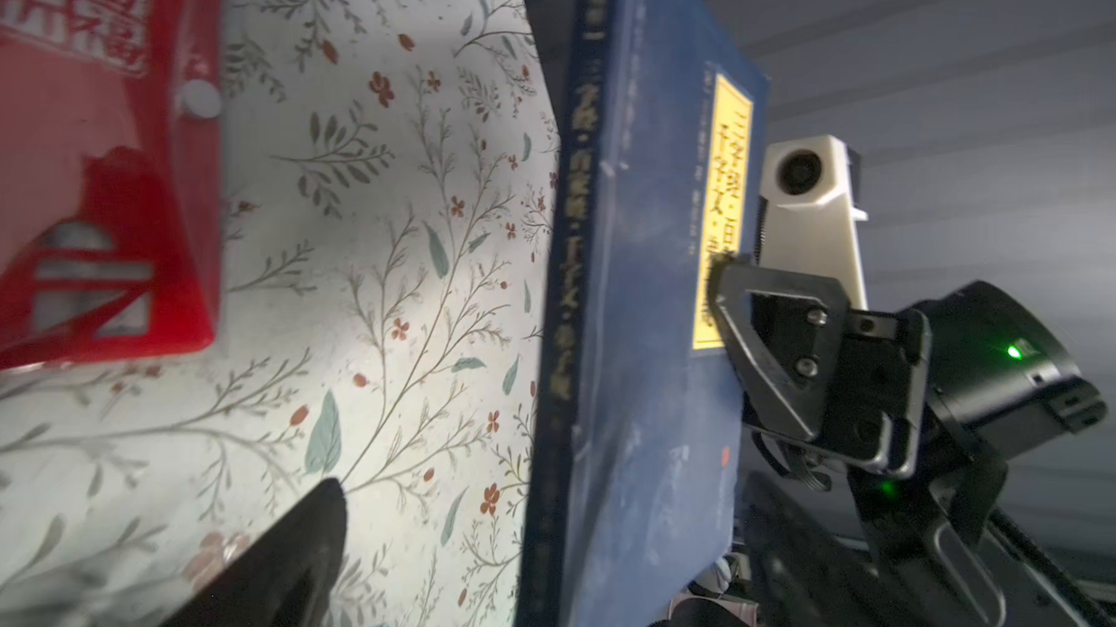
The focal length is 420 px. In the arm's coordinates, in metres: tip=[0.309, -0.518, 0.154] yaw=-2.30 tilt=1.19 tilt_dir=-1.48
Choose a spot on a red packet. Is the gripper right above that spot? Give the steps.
Red packet: pixel (70, 144)
Spot straight below the gripper: (536, 501)
Gap right in the picture ~ -0.064 m
Gap up in the picture ~ 0.086 m
Picture right, in the arm's axes = (cos(yaw), sin(yaw)) = (cos(-2.30), sin(-2.30)) = (-0.666, -0.746)
Picture up, in the arm's axes = (-sin(yaw), cos(yaw)) = (0.746, -0.666)
Move = gap right * picture right + gap up * picture up = -0.064 * (-0.666, -0.746) + 0.086 * (0.746, -0.666) = (0.107, -0.010) m
New position = tip + move = (0.309, -0.518) + (0.107, -0.010) = (0.416, -0.528) m
Length of the move = sqrt(0.107**2 + (-0.010)**2) = 0.107 m
Lined up (within 0.02 m)? 0.107 >= 0.02, so no
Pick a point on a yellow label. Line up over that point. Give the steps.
Yellow label: pixel (722, 215)
Spot straight below the gripper: (536, 501)
Gap right in the picture ~ 0.062 m
Gap up in the picture ~ 0.077 m
Picture right, in the arm's axes = (cos(yaw), sin(yaw)) = (cos(-2.30), sin(-2.30)) = (-0.666, -0.746)
Picture up, in the arm's axes = (-sin(yaw), cos(yaw)) = (0.746, -0.666)
Move = gap right * picture right + gap up * picture up = 0.062 * (-0.666, -0.746) + 0.077 * (0.746, -0.666) = (0.016, -0.098) m
New position = tip + move = (0.309, -0.518) + (0.016, -0.098) = (0.325, -0.616) m
Length of the move = sqrt(0.016**2 + (-0.098)**2) = 0.099 m
Already lined up (within 0.02 m)? 0.099 >= 0.02, so no
